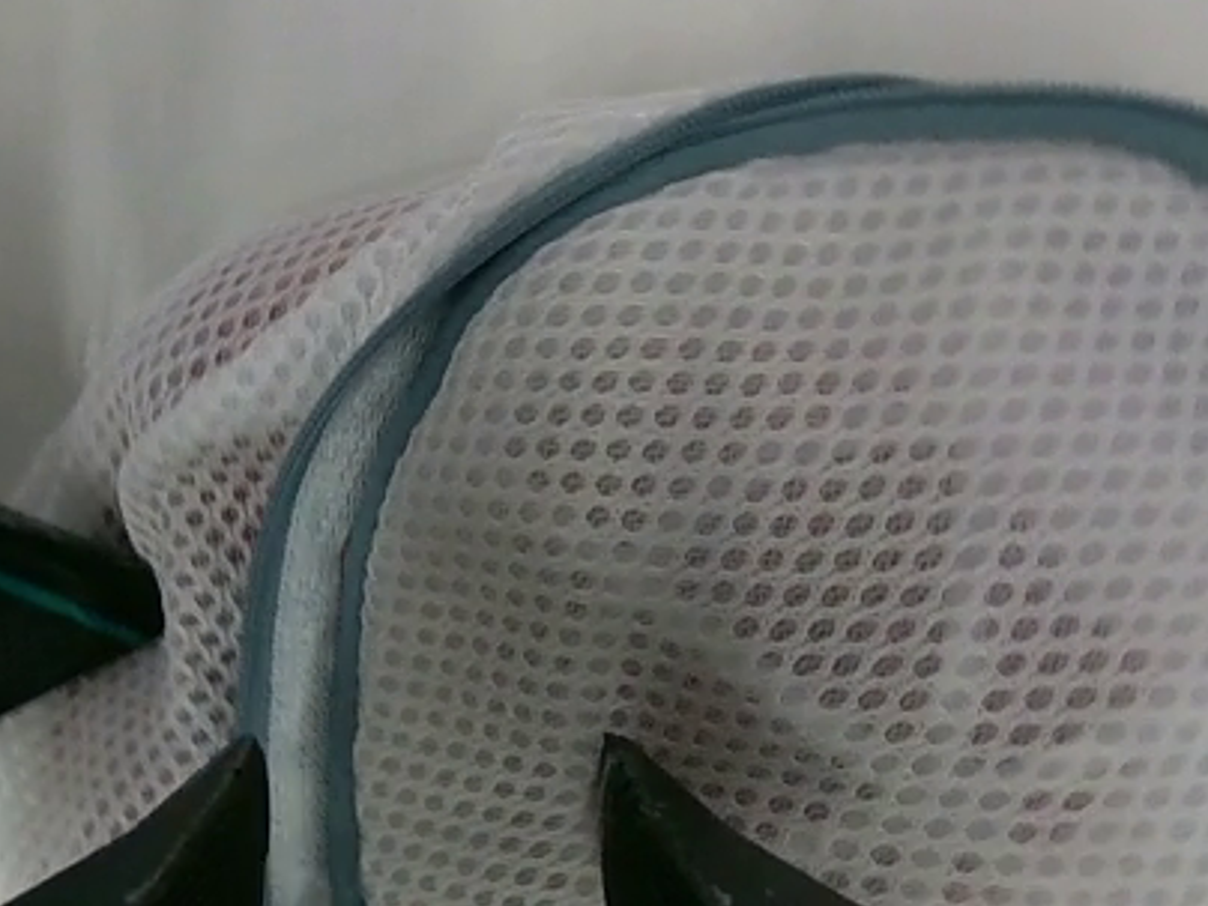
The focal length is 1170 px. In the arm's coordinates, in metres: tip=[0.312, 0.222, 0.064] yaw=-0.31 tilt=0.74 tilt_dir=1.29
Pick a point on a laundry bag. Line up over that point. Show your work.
Laundry bag: pixel (928, 482)
Where the gripper would land: (429, 753)
Gap right in the image ≈ 0.061 m
Gap up in the image ≈ 0.035 m
Image right, in the arm's axes = (cos(yaw), sin(yaw)) = (cos(-0.31), sin(-0.31)) = (0.952, -0.305)
Image up, in the arm's axes = (-sin(yaw), cos(yaw)) = (0.305, 0.952)
Move = gap right × image right + gap up × image up = 0.061 × (0.952, -0.305) + 0.035 × (0.305, 0.952) = (0.069, 0.015) m
Target = tip + move = (0.312, 0.222) + (0.069, 0.015) = (0.381, 0.237) m
Length of the move = √(0.069² + 0.015²) = 0.071 m
Already lined up (within 0.02 m)? 0.071 ≥ 0.02, so no
